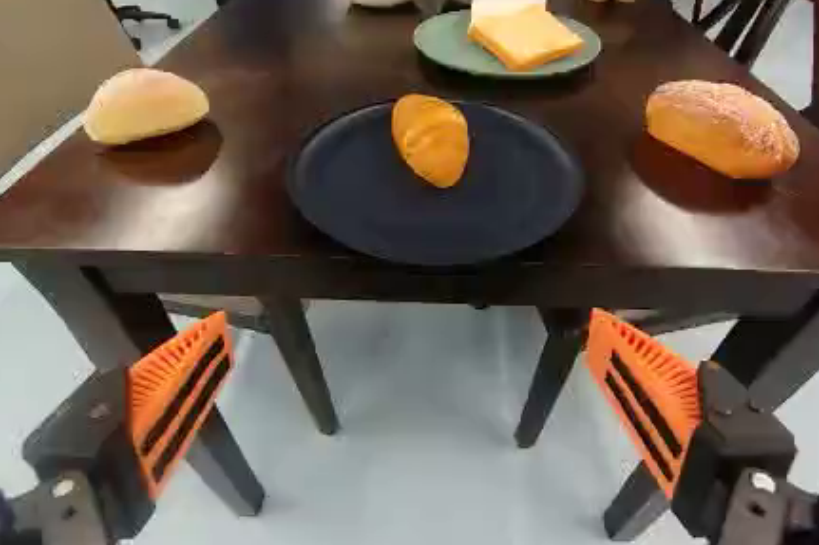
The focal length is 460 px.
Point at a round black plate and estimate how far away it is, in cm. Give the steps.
Pixel: (344, 194)
Edges: (287, 184), (582, 184)
Span in the image = 582 − 287 = 295 px
Physical span ≈ 24.6 cm
Depth = focal length × physical span / span in the image = 460 × 24.6 / 295 = 38.4 cm
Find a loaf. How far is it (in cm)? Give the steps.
Pixel: (723, 130)
Edges: (703, 163), (743, 88)
Span in the image = √((743 − 703)² + (163 − 88)²) = 85 px
Physical span ≈ 7.3 cm
Depth = focal length × physical span / span in the image = 460 × 7.3 / 85 = 39.5 cm
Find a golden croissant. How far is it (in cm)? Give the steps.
Pixel: (432, 141)
Edges: (394, 140), (468, 140)
Span in the image = 468 − 394 = 74 px
Physical span ≈ 6.5 cm
Depth = focal length × physical span / span in the image = 460 × 6.5 / 74 = 40.4 cm
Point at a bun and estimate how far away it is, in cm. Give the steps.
Pixel: (145, 109)
Edges: (134, 70), (151, 138)
Span in the image = √((151 − 134)² + (138 − 70)²) = 70 px
Physical span ≈ 6.7 cm
Depth = focal length × physical span / span in the image = 460 × 6.7 / 70 = 44.0 cm
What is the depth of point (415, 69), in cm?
59.5
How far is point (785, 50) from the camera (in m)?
2.282
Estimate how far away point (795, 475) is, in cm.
84.0
